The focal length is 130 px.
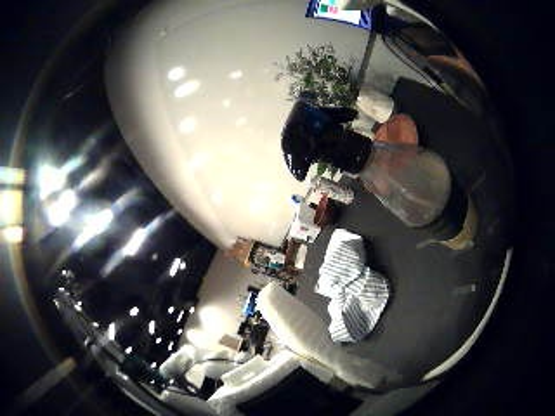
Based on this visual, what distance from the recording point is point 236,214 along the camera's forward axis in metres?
1.956

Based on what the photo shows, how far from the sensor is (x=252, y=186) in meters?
1.322

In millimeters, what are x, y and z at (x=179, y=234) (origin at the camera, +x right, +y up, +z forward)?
(-2993, -926, 3418)

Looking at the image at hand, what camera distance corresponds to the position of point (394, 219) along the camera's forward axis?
0.849 feet

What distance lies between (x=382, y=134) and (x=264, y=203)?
4.225 ft

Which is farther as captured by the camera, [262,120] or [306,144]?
[262,120]

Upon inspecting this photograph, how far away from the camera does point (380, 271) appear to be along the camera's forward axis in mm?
246

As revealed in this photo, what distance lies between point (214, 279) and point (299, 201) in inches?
222.94

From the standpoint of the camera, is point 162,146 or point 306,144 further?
point 162,146

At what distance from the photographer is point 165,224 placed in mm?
2873

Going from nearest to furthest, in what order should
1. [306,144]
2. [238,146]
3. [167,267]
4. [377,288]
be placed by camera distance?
[306,144], [377,288], [238,146], [167,267]

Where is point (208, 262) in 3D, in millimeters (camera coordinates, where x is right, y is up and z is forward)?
(-2958, -2542, 5083)

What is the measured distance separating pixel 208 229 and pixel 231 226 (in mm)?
1477

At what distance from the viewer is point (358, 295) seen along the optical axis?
0.212m

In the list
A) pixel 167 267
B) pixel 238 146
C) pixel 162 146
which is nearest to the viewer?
pixel 238 146

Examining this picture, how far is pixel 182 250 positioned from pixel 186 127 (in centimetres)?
411.2

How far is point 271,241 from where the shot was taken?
2.397 metres

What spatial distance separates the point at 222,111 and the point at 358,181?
38.23 inches

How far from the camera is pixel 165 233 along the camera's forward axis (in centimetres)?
288.0

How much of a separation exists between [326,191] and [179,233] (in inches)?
172.85

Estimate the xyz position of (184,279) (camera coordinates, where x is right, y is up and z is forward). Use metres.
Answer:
(-3.293, -2.704, 3.673)

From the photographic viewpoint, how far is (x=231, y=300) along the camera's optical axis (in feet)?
13.769

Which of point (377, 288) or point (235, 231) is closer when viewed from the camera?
point (377, 288)
